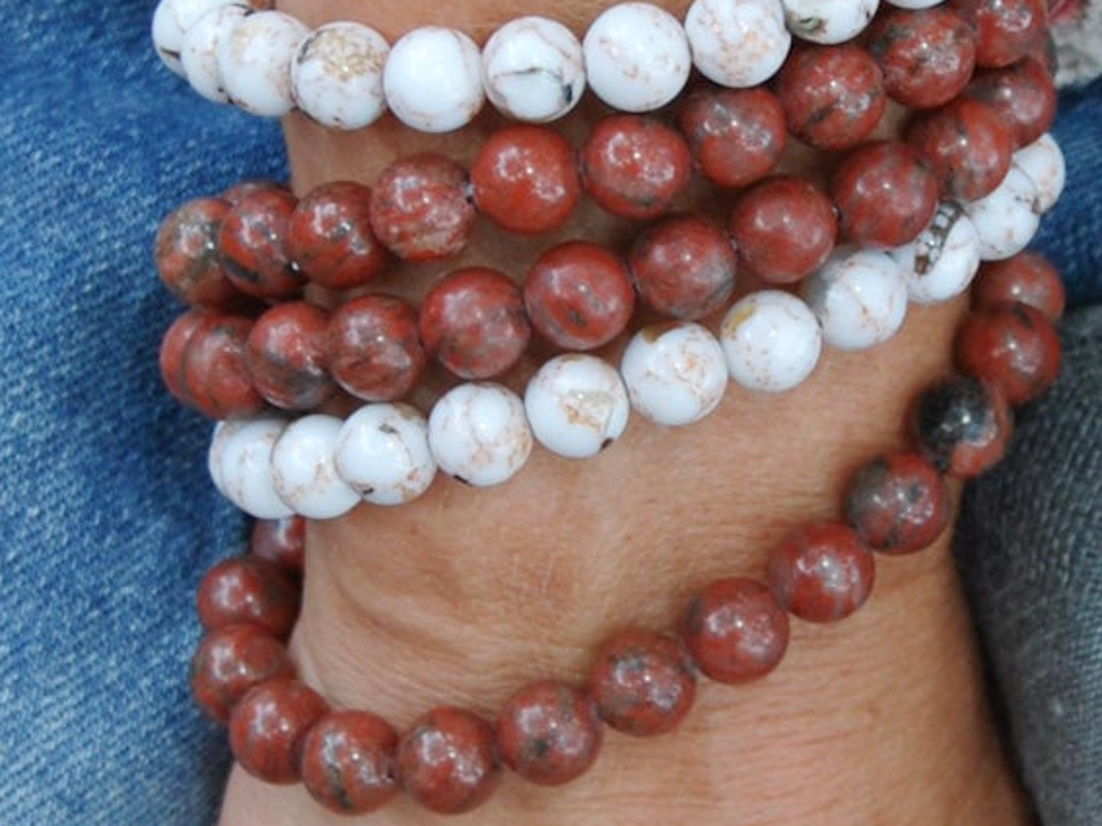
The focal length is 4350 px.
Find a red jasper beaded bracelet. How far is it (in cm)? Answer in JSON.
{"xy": [640, 652], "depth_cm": 34.1}
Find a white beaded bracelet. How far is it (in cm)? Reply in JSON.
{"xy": [615, 41], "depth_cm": 32.3}
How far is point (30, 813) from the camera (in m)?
0.373
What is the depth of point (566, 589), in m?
0.345
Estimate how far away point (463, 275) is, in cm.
32.8
